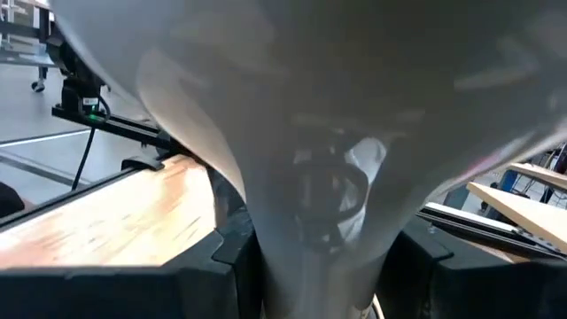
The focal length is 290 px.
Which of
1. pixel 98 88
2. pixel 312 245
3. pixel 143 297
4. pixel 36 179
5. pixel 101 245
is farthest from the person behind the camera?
pixel 36 179

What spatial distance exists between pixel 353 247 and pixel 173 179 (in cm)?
43.0

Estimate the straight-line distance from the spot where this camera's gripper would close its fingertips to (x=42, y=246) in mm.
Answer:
263

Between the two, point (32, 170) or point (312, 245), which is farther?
point (32, 170)

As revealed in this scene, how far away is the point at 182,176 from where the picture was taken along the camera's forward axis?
47.4 centimetres

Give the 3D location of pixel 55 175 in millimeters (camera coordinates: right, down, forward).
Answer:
(-1657, 121, 2093)

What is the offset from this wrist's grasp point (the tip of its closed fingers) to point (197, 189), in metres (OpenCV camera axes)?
(-0.139, 0.027, 0.334)

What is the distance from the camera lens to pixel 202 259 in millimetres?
60

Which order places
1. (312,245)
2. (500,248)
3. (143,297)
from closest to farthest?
(143,297) < (312,245) < (500,248)

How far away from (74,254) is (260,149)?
0.893ft

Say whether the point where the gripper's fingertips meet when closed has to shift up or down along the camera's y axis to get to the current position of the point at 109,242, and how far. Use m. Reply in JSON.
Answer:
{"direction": "down", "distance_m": 0.061}

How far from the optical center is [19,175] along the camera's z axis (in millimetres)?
1969

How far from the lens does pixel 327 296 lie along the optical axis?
0.070m

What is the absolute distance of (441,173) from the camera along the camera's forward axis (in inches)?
2.20

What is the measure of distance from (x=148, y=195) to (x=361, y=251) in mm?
372

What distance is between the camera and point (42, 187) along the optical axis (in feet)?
6.253

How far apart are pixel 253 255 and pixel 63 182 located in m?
2.487

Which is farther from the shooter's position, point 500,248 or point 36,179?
point 36,179

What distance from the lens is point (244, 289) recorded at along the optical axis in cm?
6.7

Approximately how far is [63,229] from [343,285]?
0.307m

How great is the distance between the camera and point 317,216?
0.197ft

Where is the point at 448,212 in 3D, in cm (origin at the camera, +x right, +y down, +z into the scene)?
(34.8, 10.9, 58.9)

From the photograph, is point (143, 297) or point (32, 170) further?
point (32, 170)

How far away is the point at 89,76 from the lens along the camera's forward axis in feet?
2.110

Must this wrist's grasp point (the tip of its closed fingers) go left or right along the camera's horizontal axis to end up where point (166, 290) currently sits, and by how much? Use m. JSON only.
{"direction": "left", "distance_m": 0.024}

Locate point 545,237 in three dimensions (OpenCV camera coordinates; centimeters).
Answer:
(57.4, 16.8, 61.5)

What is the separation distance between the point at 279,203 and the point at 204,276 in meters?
0.022
